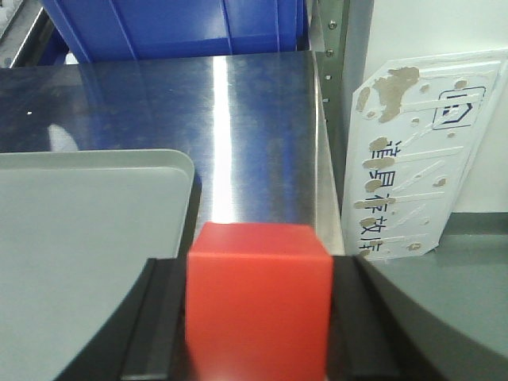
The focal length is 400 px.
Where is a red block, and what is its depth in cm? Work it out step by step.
Pixel: (259, 277)
Opposite edges: (186, 302), (329, 302)
Apparent span = 329 − 186 = 143 px
Physical span ≈ 3.2 cm
Distance = focal length × physical span / apparent span = 400 × 3.2 / 143 = 9.0 cm
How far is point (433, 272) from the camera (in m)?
1.149
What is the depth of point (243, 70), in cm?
50.0
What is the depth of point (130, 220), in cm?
34.7
